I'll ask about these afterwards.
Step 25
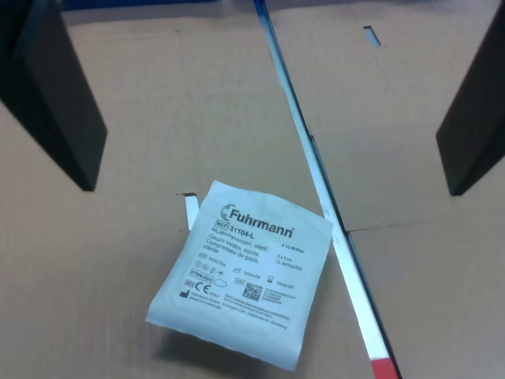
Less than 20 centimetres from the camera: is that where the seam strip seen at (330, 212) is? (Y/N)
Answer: N
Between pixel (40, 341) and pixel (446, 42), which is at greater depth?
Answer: pixel (446, 42)
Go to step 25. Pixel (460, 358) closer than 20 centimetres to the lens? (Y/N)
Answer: N
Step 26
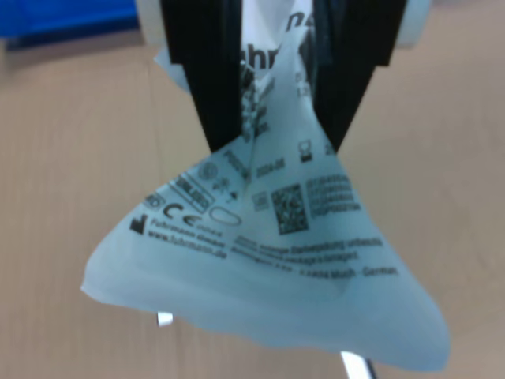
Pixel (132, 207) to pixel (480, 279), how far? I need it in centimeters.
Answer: about 19.4 centimetres
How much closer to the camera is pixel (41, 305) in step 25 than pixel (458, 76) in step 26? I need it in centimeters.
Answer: 7.5 centimetres
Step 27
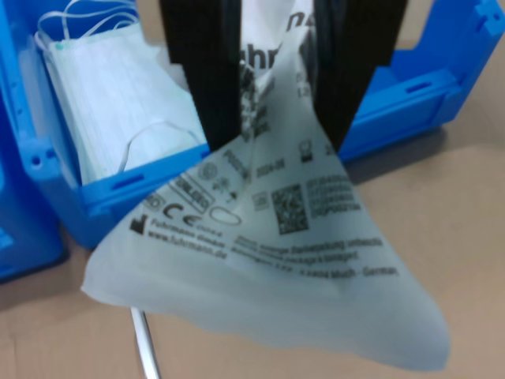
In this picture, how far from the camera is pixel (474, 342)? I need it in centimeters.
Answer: about 29.0 centimetres
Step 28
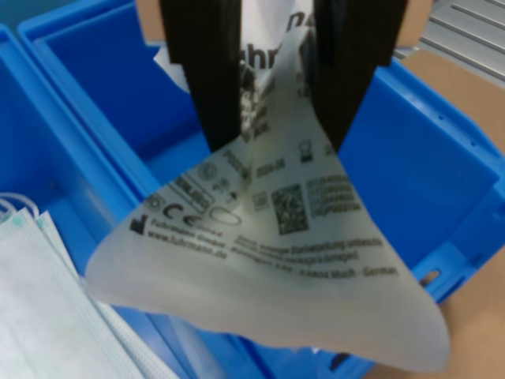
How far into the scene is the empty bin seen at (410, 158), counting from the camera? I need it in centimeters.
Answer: about 27.1 centimetres
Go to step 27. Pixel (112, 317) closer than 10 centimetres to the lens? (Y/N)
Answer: N
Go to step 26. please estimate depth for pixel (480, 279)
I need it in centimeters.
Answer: about 24.9 centimetres
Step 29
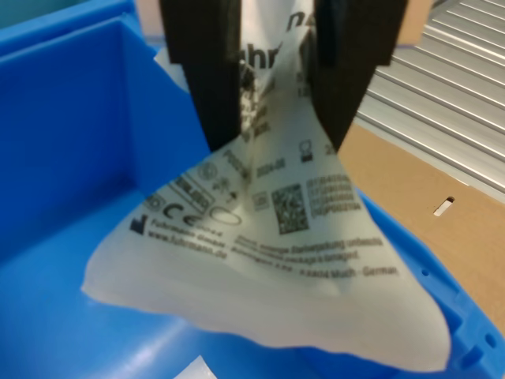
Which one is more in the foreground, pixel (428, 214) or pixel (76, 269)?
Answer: pixel (76, 269)
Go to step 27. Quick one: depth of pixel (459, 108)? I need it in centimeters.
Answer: about 37.5 centimetres
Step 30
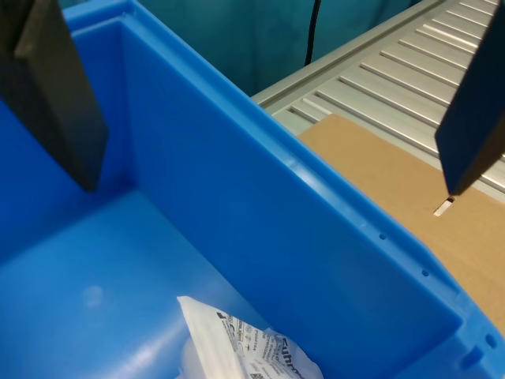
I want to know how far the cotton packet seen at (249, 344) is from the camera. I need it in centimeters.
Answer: about 26.6 centimetres
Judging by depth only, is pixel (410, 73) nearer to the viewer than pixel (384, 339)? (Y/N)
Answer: N
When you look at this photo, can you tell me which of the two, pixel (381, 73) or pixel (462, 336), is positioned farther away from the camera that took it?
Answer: pixel (381, 73)
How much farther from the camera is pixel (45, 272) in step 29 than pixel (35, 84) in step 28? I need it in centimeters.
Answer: 5.6 centimetres
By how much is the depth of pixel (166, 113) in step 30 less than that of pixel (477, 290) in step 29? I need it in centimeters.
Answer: 6.5 centimetres
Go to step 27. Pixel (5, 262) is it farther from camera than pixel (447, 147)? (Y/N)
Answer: N
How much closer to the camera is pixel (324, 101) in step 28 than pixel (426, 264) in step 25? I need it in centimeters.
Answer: 18.1 centimetres
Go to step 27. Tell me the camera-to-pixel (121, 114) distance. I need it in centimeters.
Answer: about 38.6 centimetres
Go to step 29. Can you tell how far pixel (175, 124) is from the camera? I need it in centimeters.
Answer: about 26.3 centimetres
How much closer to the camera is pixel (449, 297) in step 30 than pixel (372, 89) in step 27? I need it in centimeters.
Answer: 24.5 centimetres
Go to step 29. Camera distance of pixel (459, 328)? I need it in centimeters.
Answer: about 17.6 centimetres
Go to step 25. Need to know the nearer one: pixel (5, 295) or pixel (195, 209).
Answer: pixel (5, 295)
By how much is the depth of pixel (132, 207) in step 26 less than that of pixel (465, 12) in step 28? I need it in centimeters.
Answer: 26.0 centimetres
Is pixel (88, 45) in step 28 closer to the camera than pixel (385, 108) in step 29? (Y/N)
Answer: Y
